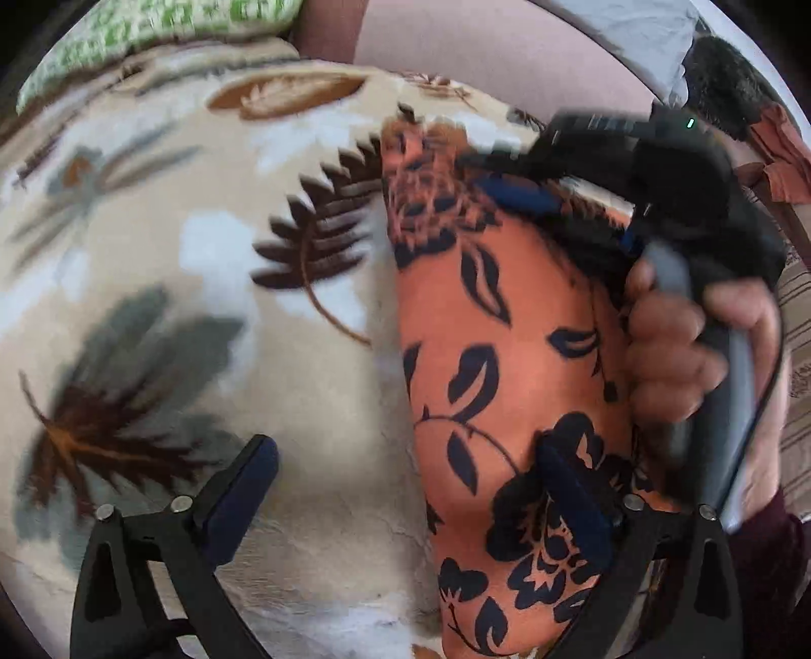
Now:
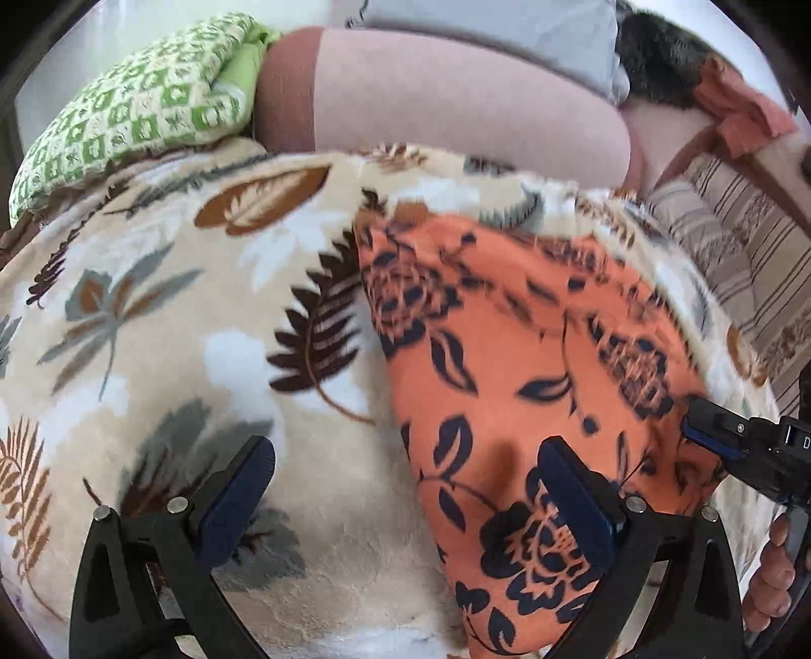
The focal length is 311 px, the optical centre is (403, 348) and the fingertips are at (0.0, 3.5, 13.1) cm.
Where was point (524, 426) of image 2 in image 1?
[552, 376]
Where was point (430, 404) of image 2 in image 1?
[452, 326]
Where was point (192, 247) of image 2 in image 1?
[199, 126]
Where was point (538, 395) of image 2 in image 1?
[568, 344]
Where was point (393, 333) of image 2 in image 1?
[414, 240]
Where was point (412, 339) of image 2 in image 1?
[437, 249]
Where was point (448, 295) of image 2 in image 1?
[485, 214]
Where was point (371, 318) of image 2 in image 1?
[387, 224]
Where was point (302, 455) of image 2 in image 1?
[275, 367]
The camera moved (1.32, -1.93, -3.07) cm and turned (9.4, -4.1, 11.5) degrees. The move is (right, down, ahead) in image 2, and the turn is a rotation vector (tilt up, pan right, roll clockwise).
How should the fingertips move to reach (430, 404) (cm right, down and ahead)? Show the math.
Match in image 1: (452, 326)
Lens distortion: small
Corrected for the turn = (452, 326) rotated by (-9.4, 4.1, -11.5) degrees = (475, 365)
Parallax in x = 475 - 430 = 45 px
Pixels from centre = 475 - 403 = 72 px
Depth = (focal length · move right - pixels from centre · move ahead) / parallax = (311 · 1.32 - 72 · (-3.07)) / 45 = (410.52 - (-221.04)) / 45 = 631.56 / 45 = 14.0 cm
Right of the camera = (x - centre x) · depth / focal length = (430 - 403) · 14.0 / 311 = 1.2 cm
Down from the camera = (y - centre y) · depth / focal length = (404 - 348) · 14.0 / 311 = 2.5 cm
From the fingertips = (right, down, depth) - fingertips = (1.2, 2.5, 14.0) - (0.0, 3.5, 13.1) = (1.2, -1.0, 0.9) cm
Between the fingers? maybe
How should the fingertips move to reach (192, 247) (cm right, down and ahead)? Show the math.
Match in image 1: (199, 126)
Lens distortion: too large to triangulate
Depth by eye ≈ 22.3 cm
Right of the camera ≈ -19.1 cm
Down from the camera ≈ -9.2 cm
From the fingertips = (right, down, depth) - fingertips = (-19.1, -9.2, 22.3) - (0.0, 3.5, 13.1) = (-19.1, -12.7, 9.2) cm
Between the fingers? no
